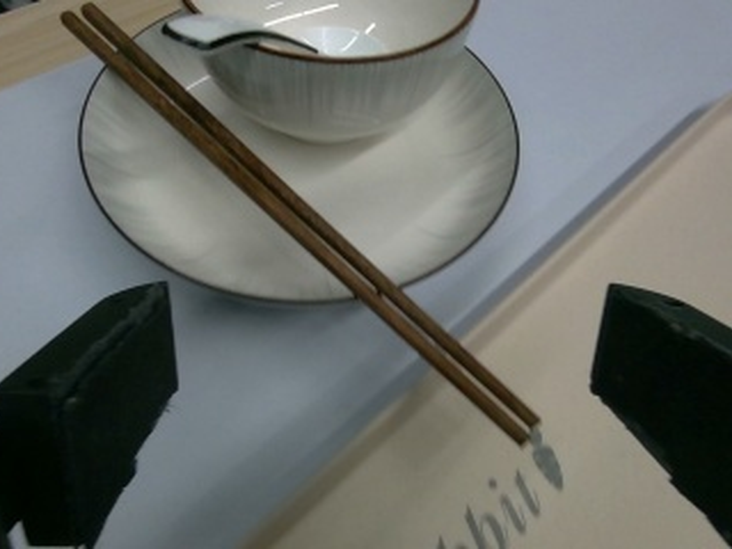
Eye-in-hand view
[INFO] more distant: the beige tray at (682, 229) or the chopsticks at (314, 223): beige tray
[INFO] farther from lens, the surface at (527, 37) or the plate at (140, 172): surface at (527, 37)
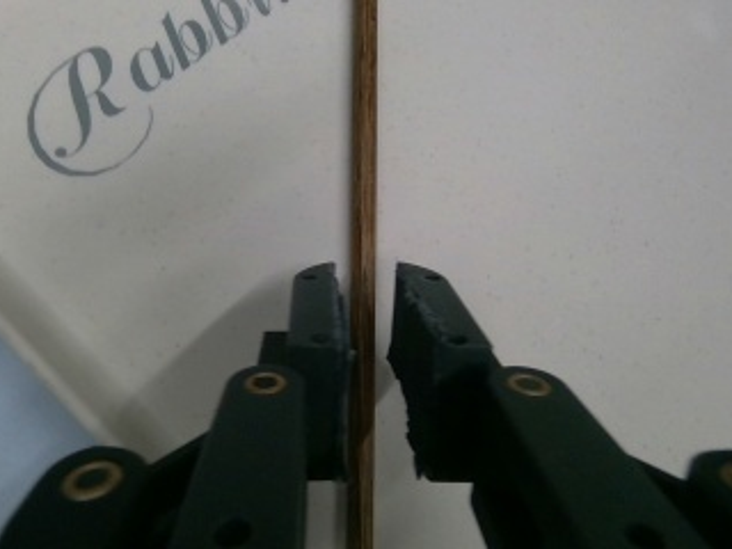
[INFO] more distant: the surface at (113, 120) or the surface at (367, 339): surface at (113, 120)
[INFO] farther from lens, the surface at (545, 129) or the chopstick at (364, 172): surface at (545, 129)
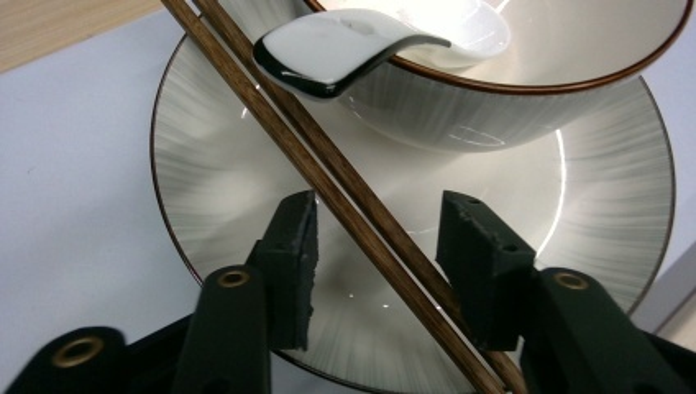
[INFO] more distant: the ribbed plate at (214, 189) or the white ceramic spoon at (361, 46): ribbed plate
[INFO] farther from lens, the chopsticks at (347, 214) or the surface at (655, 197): surface at (655, 197)
